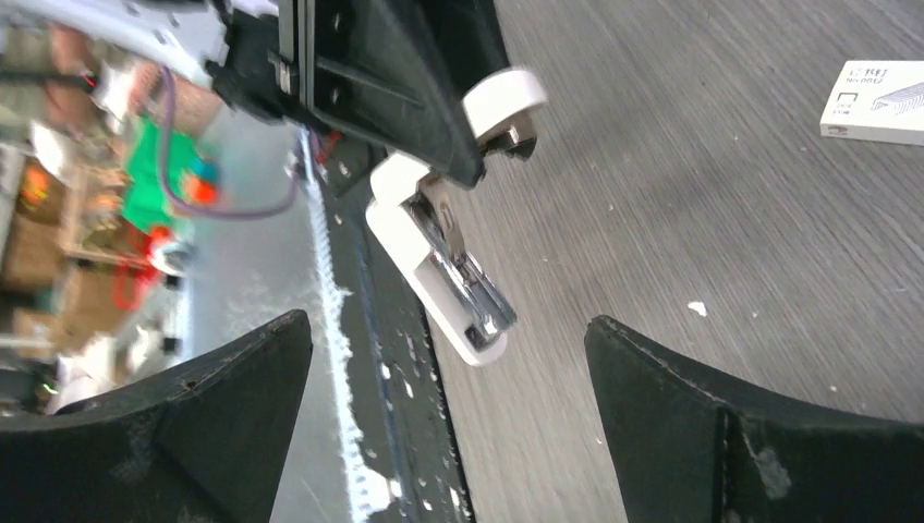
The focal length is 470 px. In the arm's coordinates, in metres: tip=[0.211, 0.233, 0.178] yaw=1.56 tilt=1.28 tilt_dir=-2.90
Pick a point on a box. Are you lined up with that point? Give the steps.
Box: at (874, 109)
Spot straight below the gripper: (634, 367)
Offset right in the picture ≈ 0.129 m
Offset up in the picture ≈ 0.103 m
Picture right, in the arm's axes = (cos(yaw), sin(yaw)) = (cos(1.56), sin(1.56)) = (0.011, 1.000)
Picture up, in the arm's axes = (-sin(yaw), cos(yaw)) = (-1.000, 0.011)
Move = offset right × picture right + offset up × picture up = 0.129 × (0.011, 1.000) + 0.103 × (-1.000, 0.011) = (-0.102, 0.130) m
Goal = tip + move = (0.211, 0.233) + (-0.102, 0.130) = (0.109, 0.363) m
Length of the move = √((-0.102)² + 0.130²) = 0.165 m
Lined up (within 0.02 m)? 0.165 ≥ 0.02, so no
